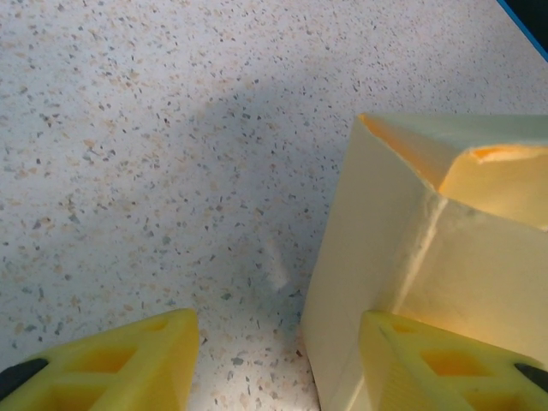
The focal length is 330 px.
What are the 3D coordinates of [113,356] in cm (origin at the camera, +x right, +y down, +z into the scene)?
(-3.5, 3.3, 7.1)

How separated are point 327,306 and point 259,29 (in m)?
0.182

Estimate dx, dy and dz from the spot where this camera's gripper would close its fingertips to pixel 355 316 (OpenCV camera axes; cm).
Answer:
(2.4, 0.0, 0.9)

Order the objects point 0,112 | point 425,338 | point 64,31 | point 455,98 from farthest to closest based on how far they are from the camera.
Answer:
point 455,98
point 64,31
point 0,112
point 425,338

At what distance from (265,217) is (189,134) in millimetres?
56

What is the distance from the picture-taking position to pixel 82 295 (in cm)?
12.1

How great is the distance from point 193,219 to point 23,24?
0.116m

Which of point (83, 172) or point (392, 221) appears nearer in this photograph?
point (392, 221)

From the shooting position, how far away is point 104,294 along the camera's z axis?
0.407 feet

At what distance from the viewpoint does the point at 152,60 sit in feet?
0.563

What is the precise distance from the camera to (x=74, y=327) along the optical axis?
0.382 feet

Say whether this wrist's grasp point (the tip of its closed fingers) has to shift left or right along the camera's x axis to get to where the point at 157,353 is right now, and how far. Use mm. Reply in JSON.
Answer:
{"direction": "left", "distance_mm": 25}

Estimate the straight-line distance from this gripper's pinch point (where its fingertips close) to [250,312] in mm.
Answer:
56

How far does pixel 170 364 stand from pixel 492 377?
0.063 metres

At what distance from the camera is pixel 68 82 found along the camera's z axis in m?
0.148

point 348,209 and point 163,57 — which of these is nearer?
point 348,209

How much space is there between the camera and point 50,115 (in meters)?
0.139

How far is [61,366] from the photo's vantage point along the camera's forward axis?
0.203ft

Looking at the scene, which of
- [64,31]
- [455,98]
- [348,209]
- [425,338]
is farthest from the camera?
[455,98]

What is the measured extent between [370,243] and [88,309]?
0.334ft

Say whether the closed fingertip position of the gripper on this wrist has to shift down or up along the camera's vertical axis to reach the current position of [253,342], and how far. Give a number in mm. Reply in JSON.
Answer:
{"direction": "down", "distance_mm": 25}

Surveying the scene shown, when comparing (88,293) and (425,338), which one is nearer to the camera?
(425,338)

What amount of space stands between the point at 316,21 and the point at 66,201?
21.4cm

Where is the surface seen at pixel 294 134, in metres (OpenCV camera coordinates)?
(0.012, -0.041, 0.197)

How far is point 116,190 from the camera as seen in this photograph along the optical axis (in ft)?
0.459

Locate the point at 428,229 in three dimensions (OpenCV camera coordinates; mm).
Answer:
(35, 5, 74)

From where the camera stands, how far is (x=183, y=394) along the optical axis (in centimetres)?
8.3
